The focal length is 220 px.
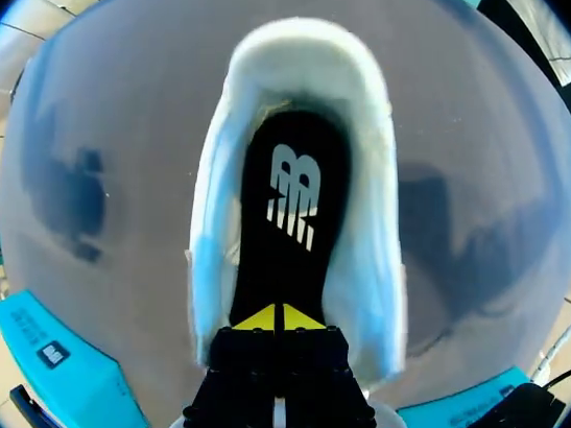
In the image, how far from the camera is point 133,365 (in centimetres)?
19.6

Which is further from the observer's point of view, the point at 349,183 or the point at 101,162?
the point at 101,162

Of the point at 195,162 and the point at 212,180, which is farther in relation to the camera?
the point at 195,162

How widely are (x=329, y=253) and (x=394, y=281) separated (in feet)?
0.160

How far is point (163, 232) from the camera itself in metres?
0.174

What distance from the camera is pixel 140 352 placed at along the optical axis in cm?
19.1

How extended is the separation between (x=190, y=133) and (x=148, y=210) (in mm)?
79

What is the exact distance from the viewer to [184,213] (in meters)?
0.172

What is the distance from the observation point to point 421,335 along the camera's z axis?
17.4 centimetres

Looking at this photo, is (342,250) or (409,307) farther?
(409,307)

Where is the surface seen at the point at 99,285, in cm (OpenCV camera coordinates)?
(-22.4, 8.4, 18.5)

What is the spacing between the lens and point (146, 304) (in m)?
0.183

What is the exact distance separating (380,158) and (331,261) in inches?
2.65

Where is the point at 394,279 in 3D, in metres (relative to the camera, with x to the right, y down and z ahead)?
(0.044, 0.026, 0.079)

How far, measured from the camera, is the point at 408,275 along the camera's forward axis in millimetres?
169

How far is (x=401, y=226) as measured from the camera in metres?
0.165

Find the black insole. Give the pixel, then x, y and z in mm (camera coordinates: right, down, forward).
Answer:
(287, 206), at (1, -4, 121)

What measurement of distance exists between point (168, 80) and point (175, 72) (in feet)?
0.035
